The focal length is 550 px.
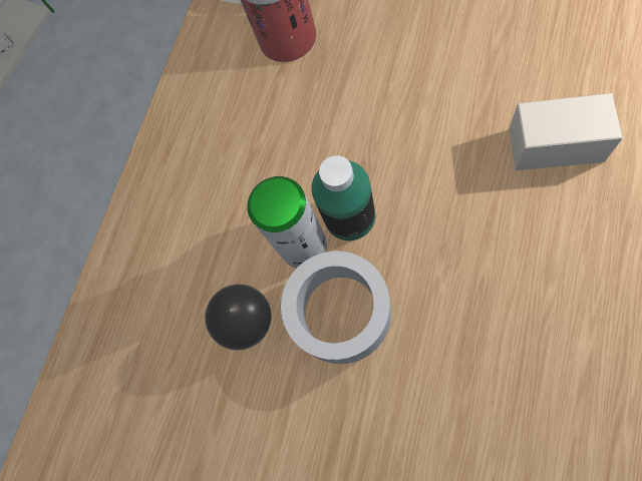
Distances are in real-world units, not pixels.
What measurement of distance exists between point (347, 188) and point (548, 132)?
0.701ft

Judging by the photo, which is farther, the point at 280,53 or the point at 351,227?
the point at 280,53

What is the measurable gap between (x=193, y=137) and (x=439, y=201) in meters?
0.31

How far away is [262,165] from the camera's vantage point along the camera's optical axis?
2.112 feet

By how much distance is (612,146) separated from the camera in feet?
1.79

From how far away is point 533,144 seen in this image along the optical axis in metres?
0.54

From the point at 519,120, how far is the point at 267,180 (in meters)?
0.27

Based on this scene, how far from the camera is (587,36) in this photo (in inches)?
24.74

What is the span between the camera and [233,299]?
0.53 metres

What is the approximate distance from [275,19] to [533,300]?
0.41 m

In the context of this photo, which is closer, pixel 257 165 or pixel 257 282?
pixel 257 282

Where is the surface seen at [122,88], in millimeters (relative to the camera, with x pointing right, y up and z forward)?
(-623, 477, 1728)

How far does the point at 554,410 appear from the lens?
516 mm

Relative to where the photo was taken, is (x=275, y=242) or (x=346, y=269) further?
(x=346, y=269)

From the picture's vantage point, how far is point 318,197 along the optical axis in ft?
1.71

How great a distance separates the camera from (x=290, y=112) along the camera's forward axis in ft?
2.16

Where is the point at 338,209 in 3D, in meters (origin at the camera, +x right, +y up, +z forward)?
(0.017, 0.029, 0.517)
